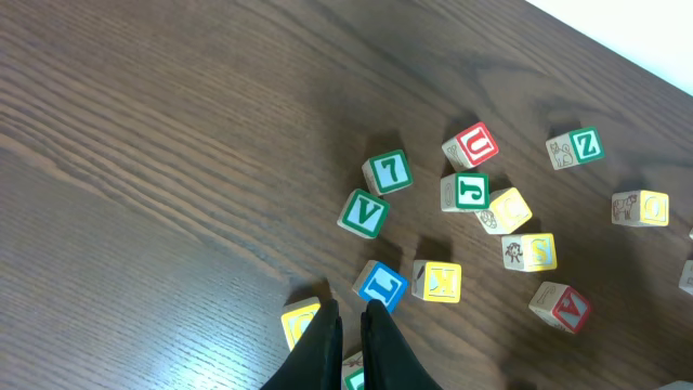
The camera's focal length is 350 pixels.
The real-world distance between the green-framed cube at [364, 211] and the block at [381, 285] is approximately 0.058 m.
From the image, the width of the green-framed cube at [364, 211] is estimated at 0.032 m.
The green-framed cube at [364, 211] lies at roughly 0.273 m from the camera.
